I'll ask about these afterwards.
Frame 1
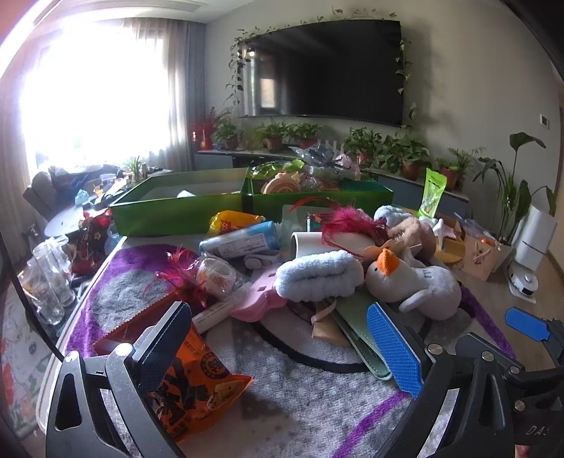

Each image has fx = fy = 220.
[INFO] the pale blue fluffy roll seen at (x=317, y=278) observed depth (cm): 19.7
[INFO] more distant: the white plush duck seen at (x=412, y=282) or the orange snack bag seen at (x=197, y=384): white plush duck
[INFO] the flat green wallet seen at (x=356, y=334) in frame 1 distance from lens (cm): 17.6
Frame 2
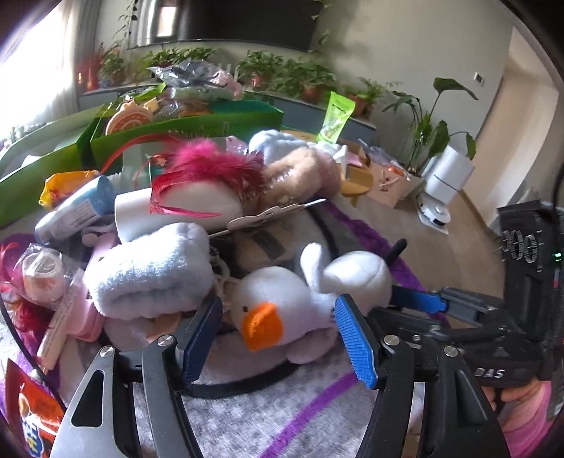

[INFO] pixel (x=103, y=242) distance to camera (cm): 14.3
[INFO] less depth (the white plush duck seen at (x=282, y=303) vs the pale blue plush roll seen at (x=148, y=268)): pale blue plush roll
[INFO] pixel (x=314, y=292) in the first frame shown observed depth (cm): 19.5
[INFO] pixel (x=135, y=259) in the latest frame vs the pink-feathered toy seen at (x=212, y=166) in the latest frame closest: pixel (x=135, y=259) in the latest frame
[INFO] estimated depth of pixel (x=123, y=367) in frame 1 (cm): 5.0
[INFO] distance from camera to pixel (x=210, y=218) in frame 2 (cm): 14.5
